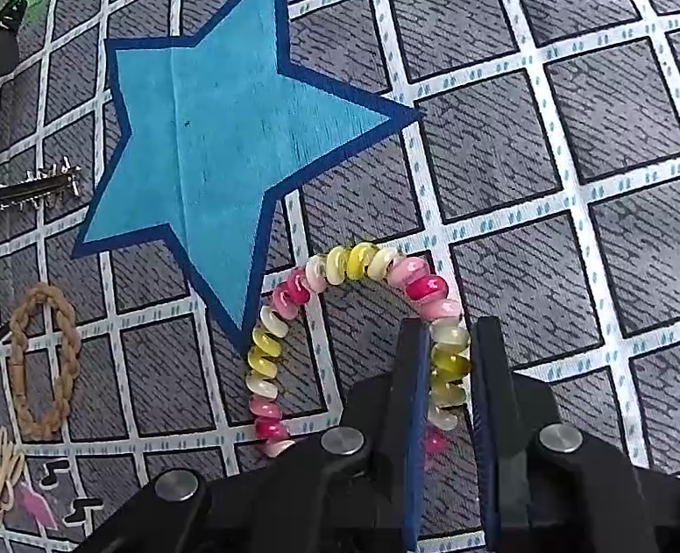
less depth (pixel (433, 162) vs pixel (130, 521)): Pixel (130, 521).
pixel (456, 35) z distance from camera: 14.8 cm.
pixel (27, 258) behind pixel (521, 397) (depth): 12.2 cm.
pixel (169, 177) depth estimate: 18.0 cm.
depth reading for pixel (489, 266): 14.2 cm.
